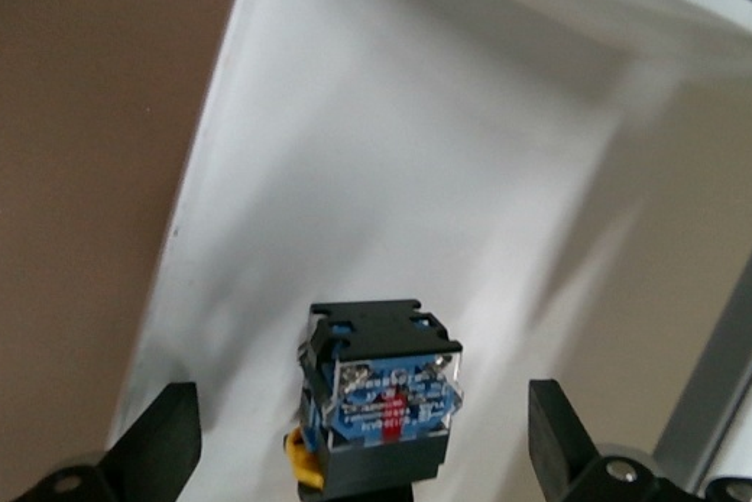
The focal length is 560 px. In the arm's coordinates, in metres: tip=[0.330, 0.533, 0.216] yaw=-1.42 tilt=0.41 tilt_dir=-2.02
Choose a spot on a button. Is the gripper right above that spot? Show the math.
Button: at (381, 400)
Going straight down, the gripper lands at: (364, 391)
Offset right in the image ≈ -0.003 m
Offset up in the image ≈ 0.017 m
Image right, in the arm's axes = (cos(yaw), sin(yaw)) = (cos(-1.42), sin(-1.42)) = (0.150, -0.989)
Image up, in the arm's axes = (-sin(yaw), cos(yaw)) = (0.989, 0.150)
Move = offset right × image right + offset up × image up = -0.003 × (0.150, -0.989) + 0.017 × (0.989, 0.150) = (0.016, 0.006) m
Goal = tip + move = (0.330, 0.533) + (0.016, 0.006) = (0.346, 0.539) m
Length of the move = √(0.016² + 0.006²) = 0.017 m
Lined up (within 0.02 m)? 0.017 < 0.02, so yes
